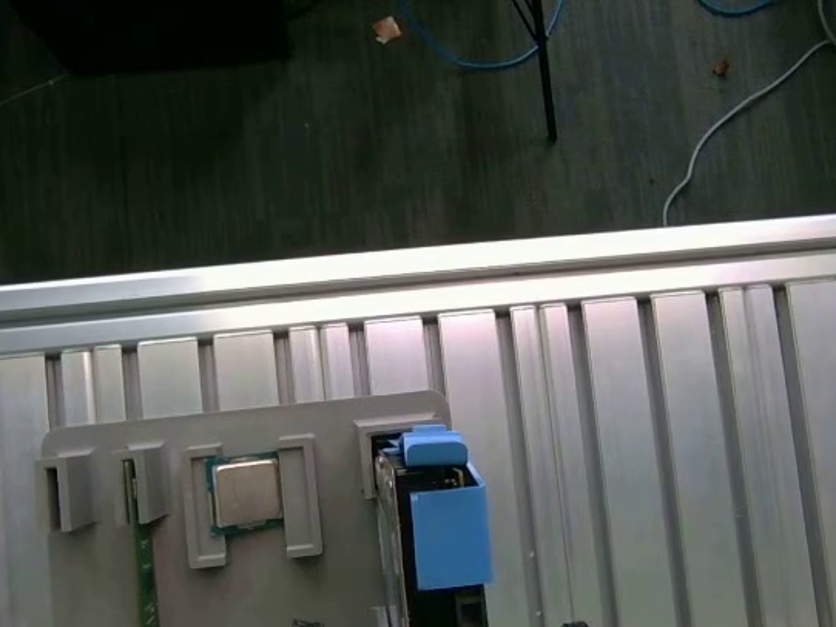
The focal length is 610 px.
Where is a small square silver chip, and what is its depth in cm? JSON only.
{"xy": [246, 498], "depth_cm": 29.8}
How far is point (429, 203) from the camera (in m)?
1.156
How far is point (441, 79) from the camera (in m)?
1.184
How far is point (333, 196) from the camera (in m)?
1.145
